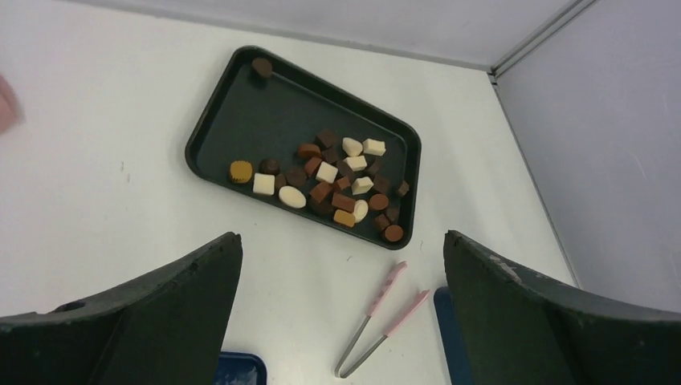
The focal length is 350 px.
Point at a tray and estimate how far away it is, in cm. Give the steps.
Position in the image: (266, 115)
Opposite edges: (208, 102), (415, 199)
Size in the image = √((415 − 208)² + (199 − 102)²) = 229 px
True size ≈ 34.1 cm
Distance = focal length × true size ÷ size in the image = 350 × 34.1 ÷ 229 = 52.1 cm
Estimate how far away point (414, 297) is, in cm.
52.4
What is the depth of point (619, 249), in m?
0.71
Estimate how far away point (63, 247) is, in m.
0.35
